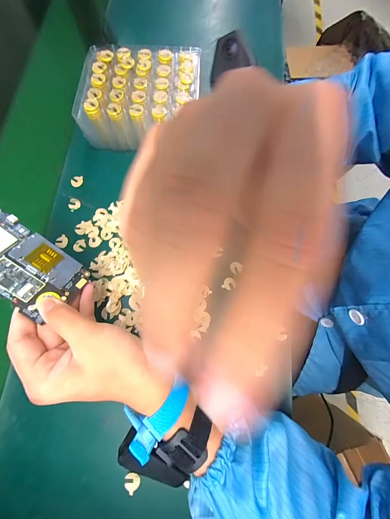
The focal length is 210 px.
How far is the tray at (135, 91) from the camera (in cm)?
32.5
